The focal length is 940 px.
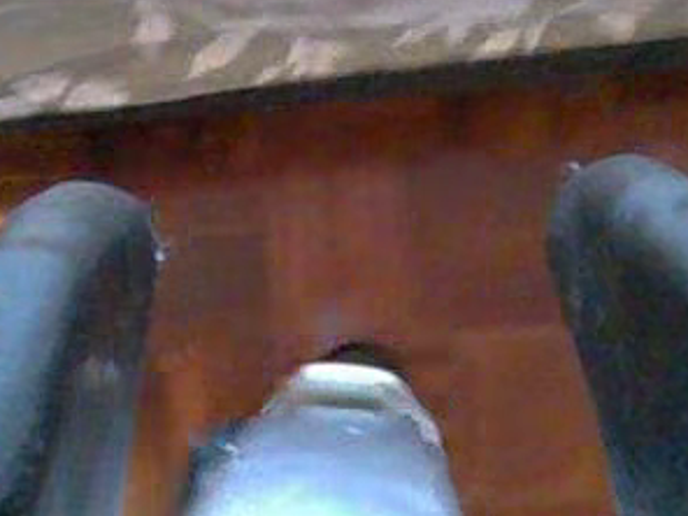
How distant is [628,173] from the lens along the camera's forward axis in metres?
0.087

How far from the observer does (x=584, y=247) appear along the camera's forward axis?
0.090 meters

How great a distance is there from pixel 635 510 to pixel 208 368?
0.632 meters

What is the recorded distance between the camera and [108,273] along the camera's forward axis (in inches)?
3.10

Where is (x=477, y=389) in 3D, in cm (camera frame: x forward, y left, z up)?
(70.3, -10.0, -10.1)

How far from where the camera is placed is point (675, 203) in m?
0.078

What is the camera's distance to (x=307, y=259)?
701 mm

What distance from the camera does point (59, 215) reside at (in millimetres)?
80

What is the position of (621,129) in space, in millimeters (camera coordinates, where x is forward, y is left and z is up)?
(700, -205, 95)

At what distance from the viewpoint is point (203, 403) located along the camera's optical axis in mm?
695

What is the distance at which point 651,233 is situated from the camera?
0.076 m

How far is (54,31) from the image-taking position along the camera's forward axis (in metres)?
0.437

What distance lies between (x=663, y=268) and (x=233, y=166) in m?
0.639

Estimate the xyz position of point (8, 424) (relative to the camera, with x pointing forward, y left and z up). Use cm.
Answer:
(5.8, 2.1, -1.1)
